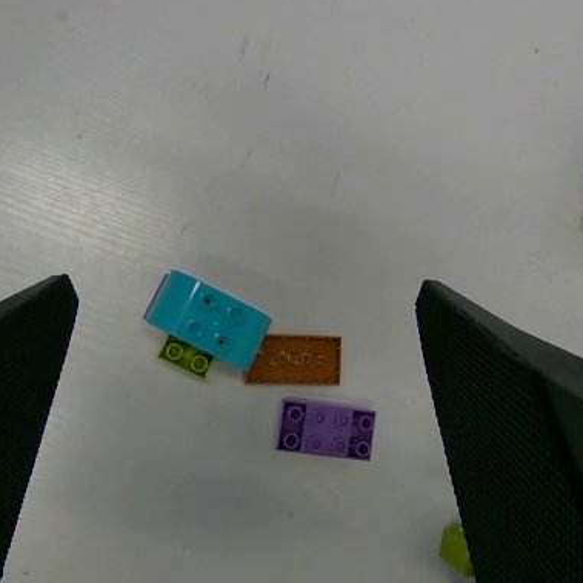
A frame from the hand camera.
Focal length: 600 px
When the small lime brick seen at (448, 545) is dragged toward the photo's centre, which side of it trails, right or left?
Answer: Right.
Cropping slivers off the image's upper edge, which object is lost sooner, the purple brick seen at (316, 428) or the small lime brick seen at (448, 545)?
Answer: The purple brick.
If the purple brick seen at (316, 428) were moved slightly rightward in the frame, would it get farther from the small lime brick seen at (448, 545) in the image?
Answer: No.
